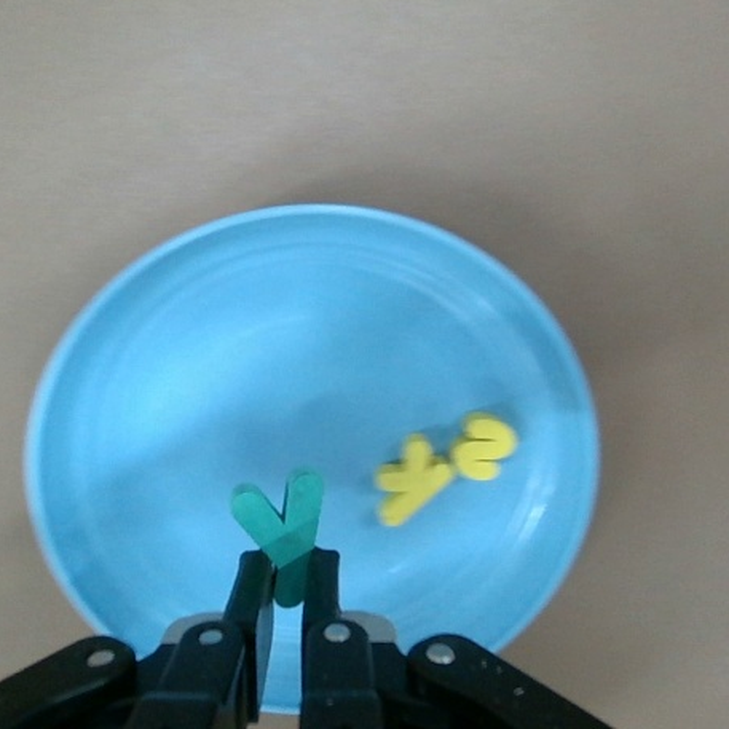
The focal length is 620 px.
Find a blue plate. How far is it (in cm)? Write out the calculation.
Position in the image: (278, 342)
Edges: (27, 434), (593, 423)
Span in pixels = sqrt((593 - 27)^2 + (434 - 423)^2) = 566 px
True span ≈ 19.6 cm
Distance = focal length * true span / span in pixels = 620 * 19.6 / 566 = 21.5 cm
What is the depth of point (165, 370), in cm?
22.0
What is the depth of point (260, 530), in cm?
14.3
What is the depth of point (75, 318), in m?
0.22
